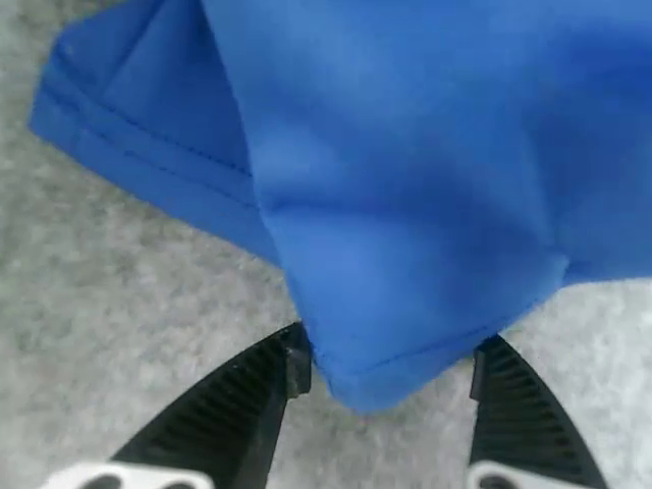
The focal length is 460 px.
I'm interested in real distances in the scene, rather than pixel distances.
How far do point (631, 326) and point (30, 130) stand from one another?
15.4 centimetres

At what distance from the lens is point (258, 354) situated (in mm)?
112

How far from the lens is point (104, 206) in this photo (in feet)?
0.34

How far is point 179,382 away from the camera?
122 millimetres

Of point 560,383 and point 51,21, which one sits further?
point 560,383

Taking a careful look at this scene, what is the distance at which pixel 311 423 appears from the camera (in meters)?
0.13

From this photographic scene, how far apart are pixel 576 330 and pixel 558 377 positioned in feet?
0.05

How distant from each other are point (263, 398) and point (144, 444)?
0.082 ft

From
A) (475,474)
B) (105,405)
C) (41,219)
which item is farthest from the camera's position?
(105,405)

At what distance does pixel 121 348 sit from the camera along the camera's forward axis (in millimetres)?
117

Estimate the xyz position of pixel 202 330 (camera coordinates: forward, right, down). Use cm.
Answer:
(11.6, -3.3, 2.2)

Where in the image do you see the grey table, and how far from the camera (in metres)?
(113,265), 0.108 metres

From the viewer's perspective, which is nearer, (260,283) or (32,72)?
(32,72)

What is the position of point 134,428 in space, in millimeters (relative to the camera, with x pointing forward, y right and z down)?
(127, -55, 51)

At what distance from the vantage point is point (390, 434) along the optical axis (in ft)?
0.44

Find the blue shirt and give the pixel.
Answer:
(408, 183)

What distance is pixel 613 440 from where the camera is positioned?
14.1 cm

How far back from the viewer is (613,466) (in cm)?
14.7
